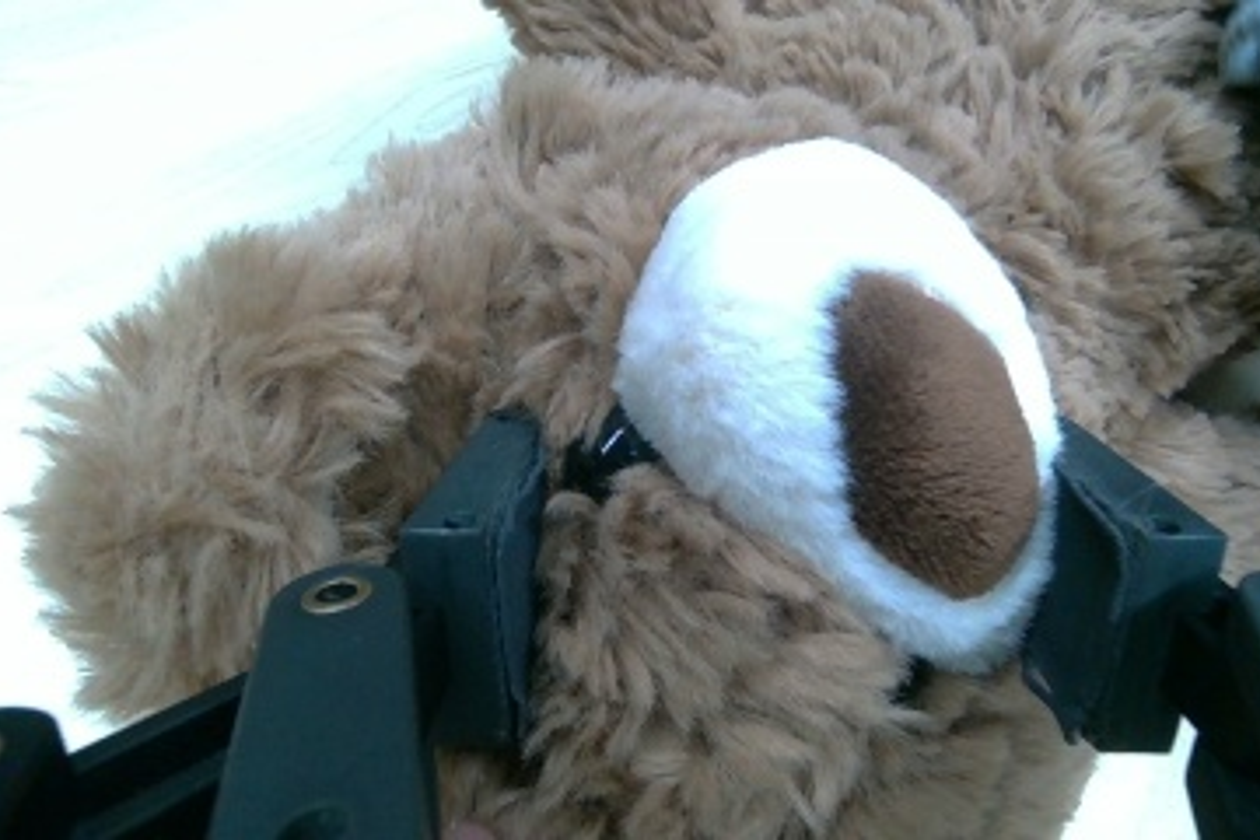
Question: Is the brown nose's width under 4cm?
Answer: Yep

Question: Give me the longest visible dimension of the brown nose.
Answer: 3.3cm

